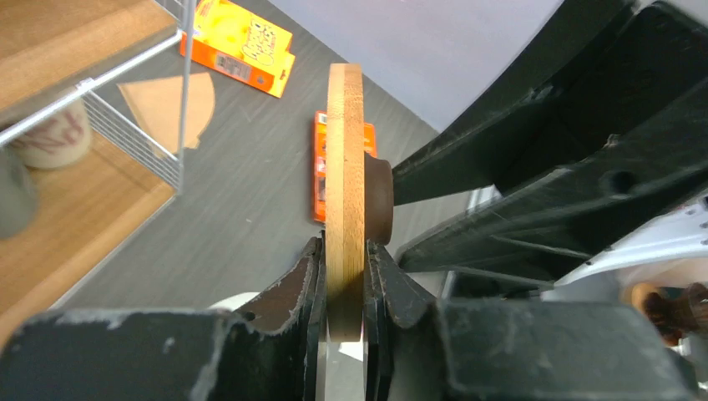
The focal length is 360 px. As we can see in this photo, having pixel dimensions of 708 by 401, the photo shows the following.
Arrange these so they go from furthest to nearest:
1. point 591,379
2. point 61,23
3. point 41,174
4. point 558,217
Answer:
point 41,174 → point 61,23 → point 558,217 → point 591,379

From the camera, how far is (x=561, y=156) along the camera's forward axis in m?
0.16

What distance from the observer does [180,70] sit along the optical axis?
0.51 meters

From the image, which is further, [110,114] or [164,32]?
[110,114]

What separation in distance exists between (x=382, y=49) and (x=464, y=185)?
0.56 meters

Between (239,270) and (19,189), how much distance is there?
0.21 m

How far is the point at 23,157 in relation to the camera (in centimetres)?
34.6

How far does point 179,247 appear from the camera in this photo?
0.41 meters

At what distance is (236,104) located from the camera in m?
0.52

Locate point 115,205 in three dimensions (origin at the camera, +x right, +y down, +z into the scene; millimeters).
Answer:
(-259, 4, 388)

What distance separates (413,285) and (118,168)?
425mm

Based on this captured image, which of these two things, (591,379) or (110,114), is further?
(110,114)

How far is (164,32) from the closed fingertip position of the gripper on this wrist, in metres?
0.19

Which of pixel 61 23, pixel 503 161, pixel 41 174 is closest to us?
pixel 503 161

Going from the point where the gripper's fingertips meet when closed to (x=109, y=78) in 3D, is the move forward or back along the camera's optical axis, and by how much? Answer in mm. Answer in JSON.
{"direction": "forward", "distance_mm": 57}

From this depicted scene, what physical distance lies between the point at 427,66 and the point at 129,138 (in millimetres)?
497

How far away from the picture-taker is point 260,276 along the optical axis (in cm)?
43.9

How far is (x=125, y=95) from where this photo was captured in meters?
0.46

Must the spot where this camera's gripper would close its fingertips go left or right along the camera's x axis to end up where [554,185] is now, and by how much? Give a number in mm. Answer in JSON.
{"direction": "right", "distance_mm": 73}

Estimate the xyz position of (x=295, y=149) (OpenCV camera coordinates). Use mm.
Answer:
(-87, -78, 539)

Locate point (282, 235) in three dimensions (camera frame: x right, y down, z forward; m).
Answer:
(-0.094, 0.045, 0.474)

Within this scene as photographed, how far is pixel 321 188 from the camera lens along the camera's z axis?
0.50 metres

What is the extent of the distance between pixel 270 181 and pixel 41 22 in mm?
319

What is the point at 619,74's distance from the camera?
0.445 feet

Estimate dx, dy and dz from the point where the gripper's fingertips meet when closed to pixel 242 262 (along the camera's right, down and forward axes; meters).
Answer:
(-0.132, 0.056, 0.286)

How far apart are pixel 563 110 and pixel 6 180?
0.39 meters

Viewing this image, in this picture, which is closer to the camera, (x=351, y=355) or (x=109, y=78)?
(x=109, y=78)
